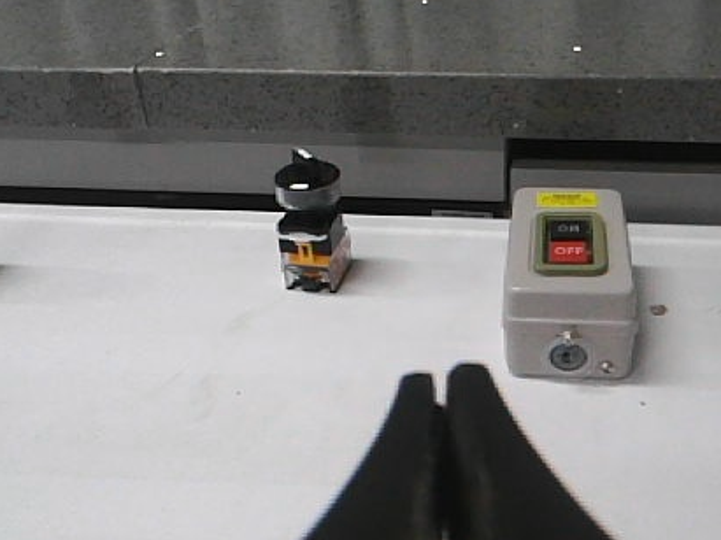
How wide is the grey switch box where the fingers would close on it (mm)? roughly 57 mm
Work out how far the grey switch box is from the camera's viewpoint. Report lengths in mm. roughly 381 mm
